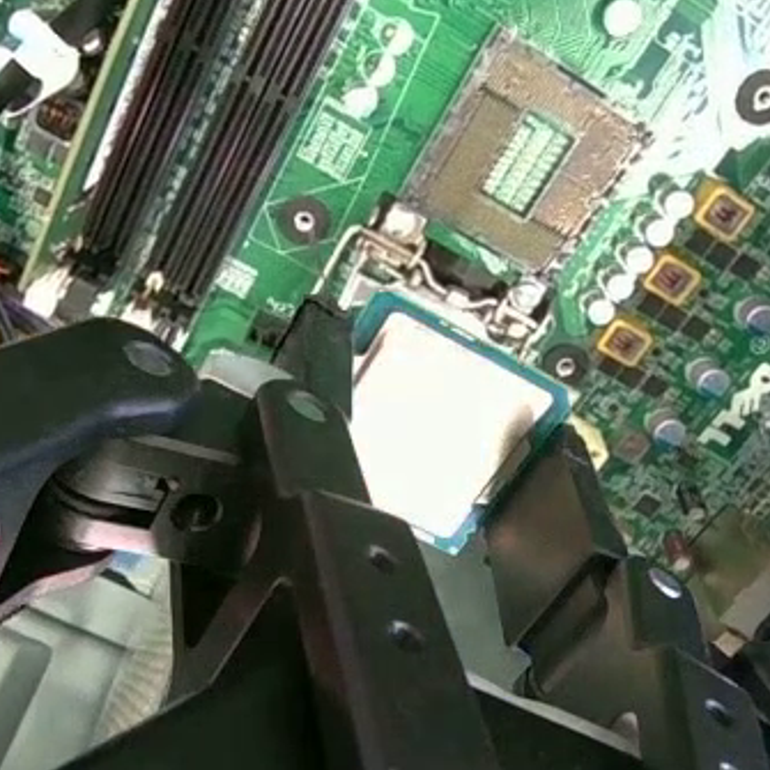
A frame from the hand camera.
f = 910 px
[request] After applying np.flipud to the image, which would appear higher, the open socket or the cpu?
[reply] The cpu.
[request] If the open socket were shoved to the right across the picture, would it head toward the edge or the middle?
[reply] The edge.
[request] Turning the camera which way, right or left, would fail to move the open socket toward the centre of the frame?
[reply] Left.
